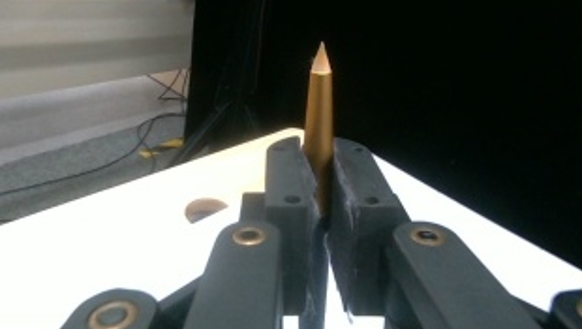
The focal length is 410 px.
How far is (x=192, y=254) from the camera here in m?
0.333

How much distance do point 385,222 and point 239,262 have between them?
3.0 centimetres

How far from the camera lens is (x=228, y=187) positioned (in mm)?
460

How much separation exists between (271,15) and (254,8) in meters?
0.092

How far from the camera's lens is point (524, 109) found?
41.02 inches

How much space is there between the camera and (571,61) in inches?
37.83

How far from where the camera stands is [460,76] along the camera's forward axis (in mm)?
1109

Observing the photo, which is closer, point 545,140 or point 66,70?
point 545,140

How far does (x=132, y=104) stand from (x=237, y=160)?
1.539 meters

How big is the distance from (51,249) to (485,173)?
1.100m

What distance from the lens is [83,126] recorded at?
65.63 inches

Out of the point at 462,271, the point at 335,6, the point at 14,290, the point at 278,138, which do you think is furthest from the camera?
the point at 335,6

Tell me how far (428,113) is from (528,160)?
281 mm

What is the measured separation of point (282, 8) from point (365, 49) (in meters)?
0.331

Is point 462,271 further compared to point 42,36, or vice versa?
point 42,36

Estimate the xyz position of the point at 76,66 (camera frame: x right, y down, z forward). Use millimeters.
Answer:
(-757, -343, 1385)

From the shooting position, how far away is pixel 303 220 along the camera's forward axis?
78 mm

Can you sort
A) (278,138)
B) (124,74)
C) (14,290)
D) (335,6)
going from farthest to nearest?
(124,74), (335,6), (278,138), (14,290)

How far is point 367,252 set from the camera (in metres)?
0.080

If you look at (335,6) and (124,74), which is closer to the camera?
(335,6)

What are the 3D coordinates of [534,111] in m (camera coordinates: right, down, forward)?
(0.609, -0.133, 1.033)

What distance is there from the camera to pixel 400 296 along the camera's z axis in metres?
0.072

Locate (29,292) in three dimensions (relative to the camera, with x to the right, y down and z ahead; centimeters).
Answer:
(-19.2, 9.4, 29.4)
